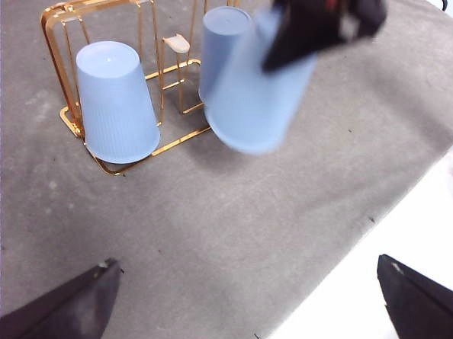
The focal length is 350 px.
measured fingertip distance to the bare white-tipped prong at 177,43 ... 0.309 meters.
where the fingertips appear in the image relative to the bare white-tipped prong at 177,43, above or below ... Below.
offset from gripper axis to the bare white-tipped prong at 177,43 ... Left 0.077 meters and up 0.081 meters.
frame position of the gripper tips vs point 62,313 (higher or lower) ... Higher.
